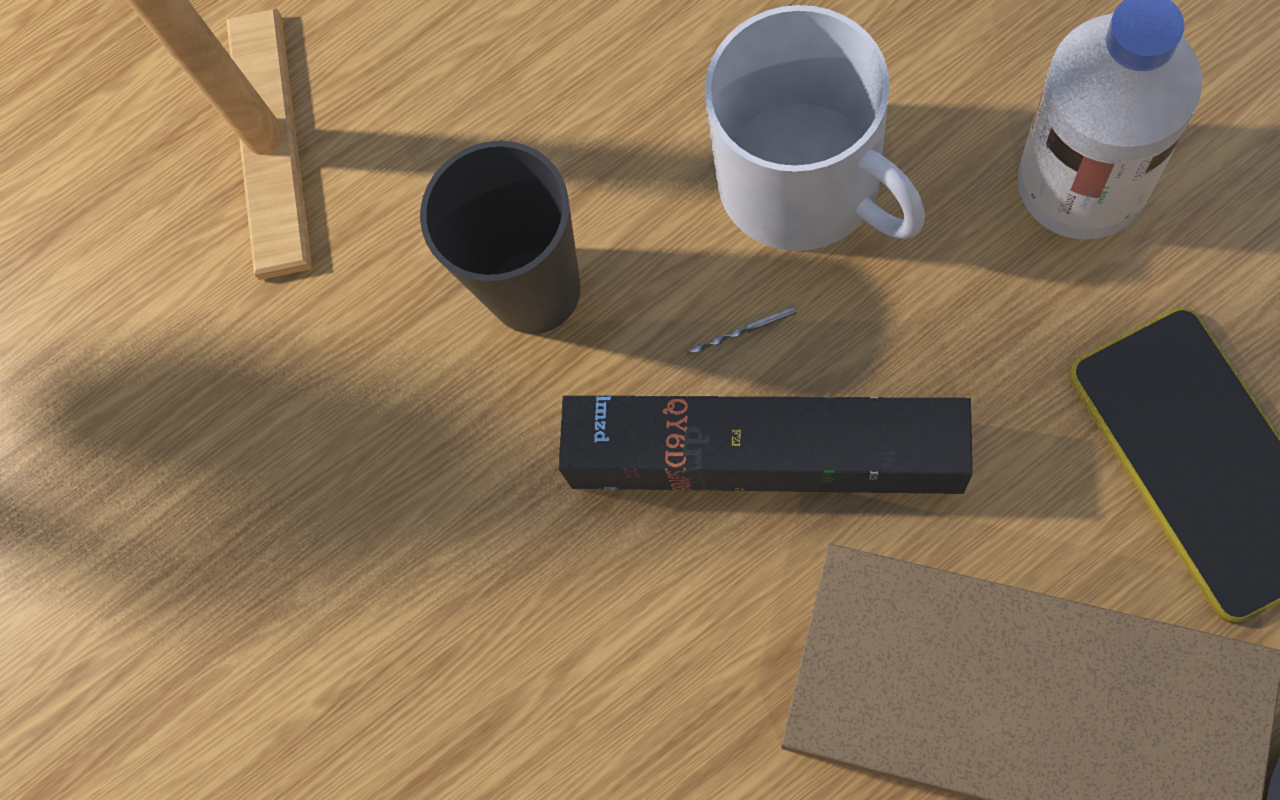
Q: Depth to the bottle at x=1109, y=119, please.
(a) 67 cm
(b) 144 cm
A: (a)
Q: Between the bottle at x=1109, y=119 and the box at x=767, y=443, how far is it?
(a) 32 cm
(b) 21 cm
(c) 14 cm
(d) 10 cm
A: (b)
Q: Guess how far the box at x=767, y=443 is from the lens.
(a) 72 cm
(b) 34 cm
(c) 150 cm
A: (a)
Q: Check if the phone at x=1194, y=454 is closer to camera than the point at x=146, y=73.
(a) No
(b) Yes
A: (b)
Q: Give me the depth of the point at x=265, y=245.
(a) 81 cm
(b) 48 cm
A: (a)
